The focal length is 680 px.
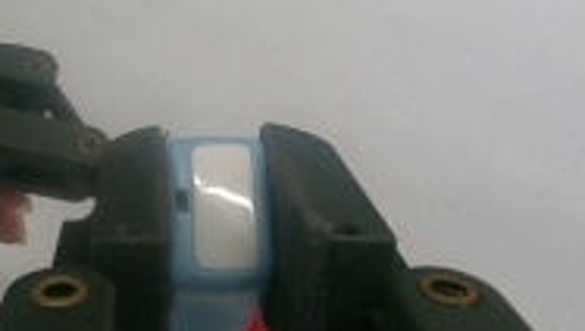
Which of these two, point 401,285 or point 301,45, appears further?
point 301,45

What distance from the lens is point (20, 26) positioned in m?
0.367

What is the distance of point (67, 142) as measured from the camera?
13.6 centimetres

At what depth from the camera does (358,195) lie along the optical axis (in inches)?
3.35

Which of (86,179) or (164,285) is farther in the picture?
(86,179)

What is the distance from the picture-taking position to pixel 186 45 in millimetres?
343

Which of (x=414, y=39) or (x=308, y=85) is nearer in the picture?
(x=308, y=85)

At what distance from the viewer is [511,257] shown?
0.797ft

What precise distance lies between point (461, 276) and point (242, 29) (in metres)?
0.287

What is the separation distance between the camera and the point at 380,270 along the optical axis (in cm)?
7.7

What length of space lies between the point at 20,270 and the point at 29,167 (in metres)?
0.128

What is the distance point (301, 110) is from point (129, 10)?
0.432 ft

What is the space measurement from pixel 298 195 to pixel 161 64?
0.866 ft

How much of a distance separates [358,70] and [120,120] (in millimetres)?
111

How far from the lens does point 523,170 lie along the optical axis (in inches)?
10.67

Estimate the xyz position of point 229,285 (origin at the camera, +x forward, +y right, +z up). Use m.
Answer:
(0.088, -0.008, -0.016)

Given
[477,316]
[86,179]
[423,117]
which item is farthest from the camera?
[423,117]

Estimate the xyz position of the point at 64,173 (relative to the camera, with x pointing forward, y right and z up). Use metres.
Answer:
(0.135, -0.047, -0.002)

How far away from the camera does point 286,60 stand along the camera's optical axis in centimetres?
32.8

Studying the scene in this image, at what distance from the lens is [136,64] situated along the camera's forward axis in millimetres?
334

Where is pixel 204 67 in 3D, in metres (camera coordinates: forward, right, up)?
(0.330, -0.043, 0.048)

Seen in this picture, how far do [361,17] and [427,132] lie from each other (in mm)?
89

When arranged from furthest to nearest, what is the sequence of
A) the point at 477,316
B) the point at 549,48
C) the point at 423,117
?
the point at 549,48, the point at 423,117, the point at 477,316
